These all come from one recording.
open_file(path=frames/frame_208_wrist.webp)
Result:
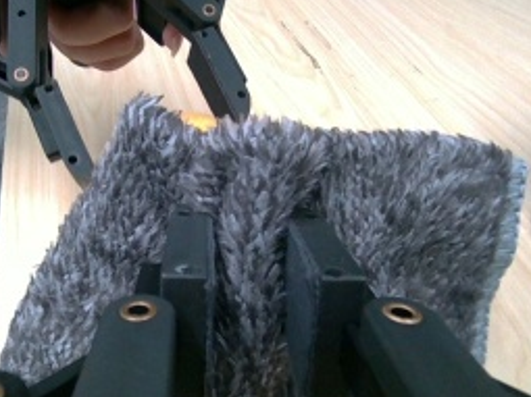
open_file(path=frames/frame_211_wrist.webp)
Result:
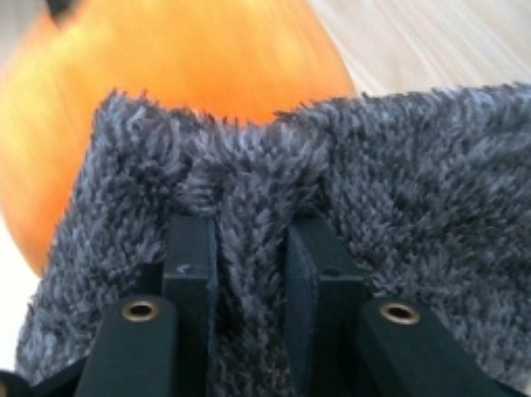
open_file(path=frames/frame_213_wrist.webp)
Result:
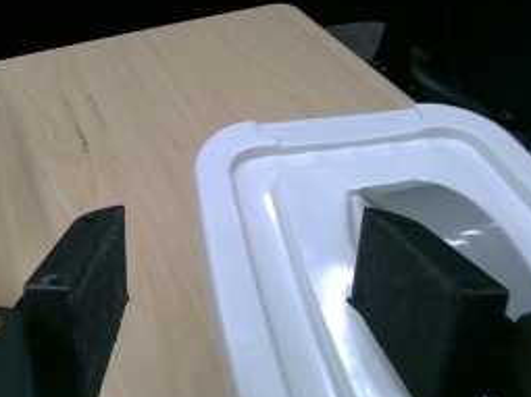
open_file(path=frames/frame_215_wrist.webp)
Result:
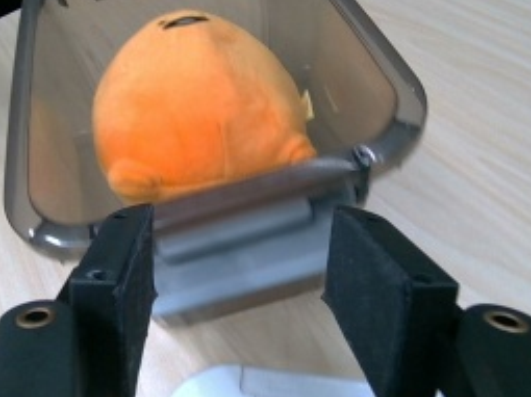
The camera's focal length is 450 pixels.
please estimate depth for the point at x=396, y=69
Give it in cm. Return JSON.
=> {"answer_cm": 18.5}
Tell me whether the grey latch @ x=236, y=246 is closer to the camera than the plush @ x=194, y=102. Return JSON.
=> {"answer": true}
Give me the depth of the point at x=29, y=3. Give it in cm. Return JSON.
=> {"answer_cm": 25.4}
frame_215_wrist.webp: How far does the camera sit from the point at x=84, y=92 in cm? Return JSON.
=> {"answer_cm": 29.2}
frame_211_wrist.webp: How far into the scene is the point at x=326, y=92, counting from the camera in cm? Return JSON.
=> {"answer_cm": 11.8}
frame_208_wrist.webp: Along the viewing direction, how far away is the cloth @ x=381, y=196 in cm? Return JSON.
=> {"answer_cm": 10.7}
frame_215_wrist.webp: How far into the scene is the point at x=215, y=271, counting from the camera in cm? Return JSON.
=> {"answer_cm": 16.5}
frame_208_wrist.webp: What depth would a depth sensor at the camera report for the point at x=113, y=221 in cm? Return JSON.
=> {"answer_cm": 9.3}
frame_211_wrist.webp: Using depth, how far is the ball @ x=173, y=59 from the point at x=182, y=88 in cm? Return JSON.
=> {"answer_cm": 1.0}
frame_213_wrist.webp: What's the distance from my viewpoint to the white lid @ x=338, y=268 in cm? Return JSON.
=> {"answer_cm": 18.8}
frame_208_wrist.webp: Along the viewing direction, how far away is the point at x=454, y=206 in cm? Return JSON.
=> {"answer_cm": 11.0}
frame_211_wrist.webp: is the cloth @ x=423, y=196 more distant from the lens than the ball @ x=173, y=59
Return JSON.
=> {"answer": false}
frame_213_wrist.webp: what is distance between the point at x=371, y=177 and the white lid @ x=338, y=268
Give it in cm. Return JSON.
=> {"answer_cm": 6.1}
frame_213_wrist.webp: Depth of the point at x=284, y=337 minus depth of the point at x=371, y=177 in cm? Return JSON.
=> {"answer_cm": -6.2}
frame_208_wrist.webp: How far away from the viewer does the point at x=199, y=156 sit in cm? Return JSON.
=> {"answer_cm": 9.4}
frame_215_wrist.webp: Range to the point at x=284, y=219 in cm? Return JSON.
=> {"answer_cm": 16.7}
